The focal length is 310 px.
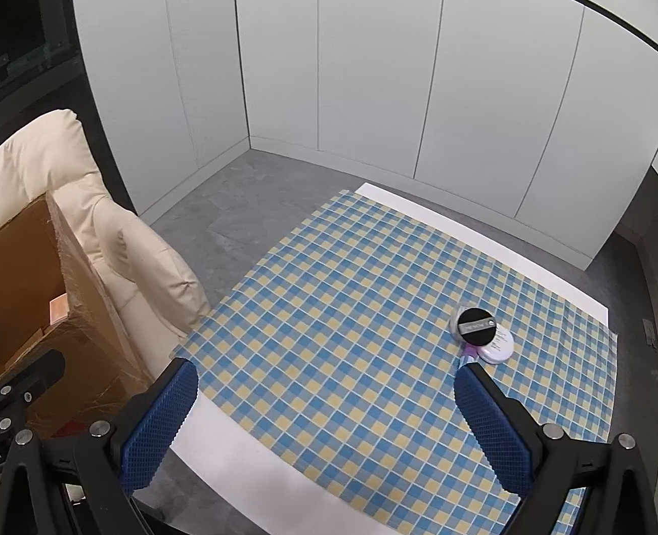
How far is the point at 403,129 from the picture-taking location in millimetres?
1131

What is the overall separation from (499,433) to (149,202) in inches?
54.12

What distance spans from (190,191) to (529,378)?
4.751ft

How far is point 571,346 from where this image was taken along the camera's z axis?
35.6 cm

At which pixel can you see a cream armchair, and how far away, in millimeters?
(121, 238), 398 millimeters

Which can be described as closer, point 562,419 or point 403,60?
point 562,419

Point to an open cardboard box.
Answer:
[85,309]

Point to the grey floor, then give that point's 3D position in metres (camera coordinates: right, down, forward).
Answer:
(232, 192), at (-0.432, -0.337, 1.325)

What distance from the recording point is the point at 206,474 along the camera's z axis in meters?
0.259

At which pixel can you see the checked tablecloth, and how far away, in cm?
(373,339), 37.5 cm

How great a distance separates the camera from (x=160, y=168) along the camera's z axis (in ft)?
3.666

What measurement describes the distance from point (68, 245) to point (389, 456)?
425 millimetres

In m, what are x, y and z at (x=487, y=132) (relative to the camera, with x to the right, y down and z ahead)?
(0.582, -0.496, 0.957)

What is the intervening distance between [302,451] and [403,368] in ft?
0.494

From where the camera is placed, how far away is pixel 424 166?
1.201 m

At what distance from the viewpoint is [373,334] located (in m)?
0.378

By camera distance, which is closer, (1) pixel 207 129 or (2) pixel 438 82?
(2) pixel 438 82

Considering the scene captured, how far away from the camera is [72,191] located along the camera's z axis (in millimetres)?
438

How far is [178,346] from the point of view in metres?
0.370

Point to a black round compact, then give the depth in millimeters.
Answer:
[474,327], 348 millimeters

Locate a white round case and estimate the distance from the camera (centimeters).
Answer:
[499,351], 34.2 centimeters

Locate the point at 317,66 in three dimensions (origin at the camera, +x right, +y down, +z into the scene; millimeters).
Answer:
(-42, -828, 1092)

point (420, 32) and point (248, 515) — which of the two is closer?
point (248, 515)
